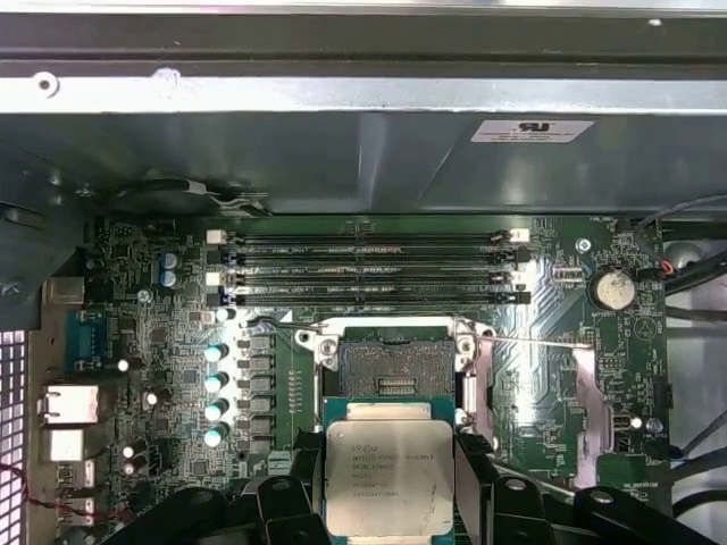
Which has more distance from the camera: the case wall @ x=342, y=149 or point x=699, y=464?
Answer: Point x=699, y=464
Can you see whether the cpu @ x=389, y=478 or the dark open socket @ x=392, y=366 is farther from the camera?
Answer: The dark open socket
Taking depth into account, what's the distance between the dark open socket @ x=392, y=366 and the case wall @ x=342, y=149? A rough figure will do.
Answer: Roughly 132 millimeters
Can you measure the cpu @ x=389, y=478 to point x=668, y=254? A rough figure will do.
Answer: Roughly 211 millimeters
